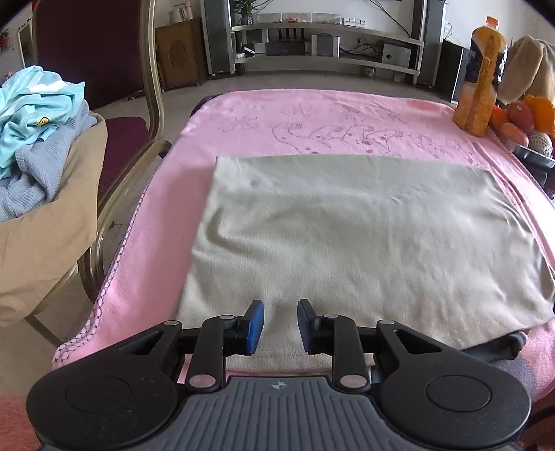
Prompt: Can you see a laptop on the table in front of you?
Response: No, there is no laptop on the table.

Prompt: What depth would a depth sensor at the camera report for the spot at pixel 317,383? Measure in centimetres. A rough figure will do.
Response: 6 cm or so.

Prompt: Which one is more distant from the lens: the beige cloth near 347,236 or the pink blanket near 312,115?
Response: The pink blanket.

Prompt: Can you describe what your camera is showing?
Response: A black gripper is in front of a table covered in pink fabric with a pale greyish-beige cloth spread on it, with fabrics draped over a chair on the left, a bottle and round fruit on the right, and a shelf in the background.

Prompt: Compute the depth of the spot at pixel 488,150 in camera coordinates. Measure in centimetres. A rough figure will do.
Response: About 37 cm.

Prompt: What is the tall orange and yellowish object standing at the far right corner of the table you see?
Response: A bottle

